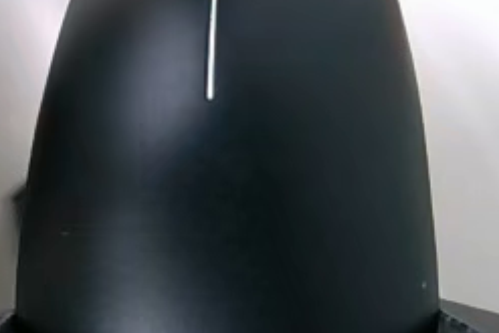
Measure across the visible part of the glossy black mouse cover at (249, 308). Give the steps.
Real size: about 5.0 cm
Opposite edges: (17, 312), (437, 305)
Apparent size = sqrt((437 - 17)^2 + (312 - 305)^2) = 420 px
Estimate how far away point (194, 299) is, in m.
0.087
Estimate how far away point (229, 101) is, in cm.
9.5
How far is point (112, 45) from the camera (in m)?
0.105
